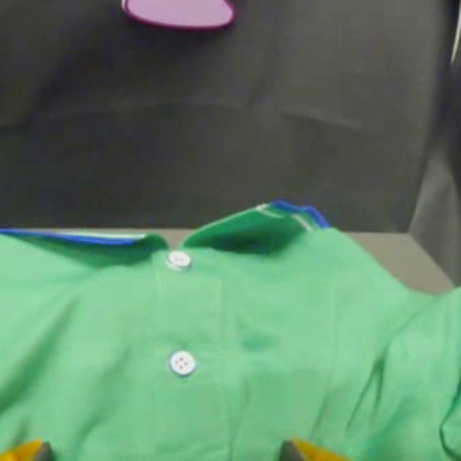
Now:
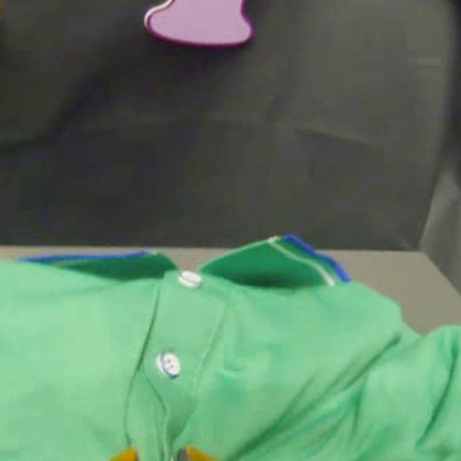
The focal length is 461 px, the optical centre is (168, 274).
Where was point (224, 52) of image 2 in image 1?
[205, 34]
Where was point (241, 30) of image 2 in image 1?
[223, 13]
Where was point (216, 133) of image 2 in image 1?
[197, 117]
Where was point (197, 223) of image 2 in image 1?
[180, 208]
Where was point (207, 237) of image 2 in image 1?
[192, 221]
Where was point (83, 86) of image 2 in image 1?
[60, 70]
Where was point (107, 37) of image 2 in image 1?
[84, 21]
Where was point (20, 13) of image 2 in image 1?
out of view
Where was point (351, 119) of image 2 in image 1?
[337, 102]
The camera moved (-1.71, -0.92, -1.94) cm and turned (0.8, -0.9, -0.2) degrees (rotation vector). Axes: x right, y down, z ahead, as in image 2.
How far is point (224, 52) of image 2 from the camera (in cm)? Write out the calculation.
In image 1: (205, 34)
Lens distortion: too large to triangulate
Depth: about 53.0 cm
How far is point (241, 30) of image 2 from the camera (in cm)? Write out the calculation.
In image 1: (223, 13)
Lens distortion: too large to triangulate
Depth: about 51.0 cm
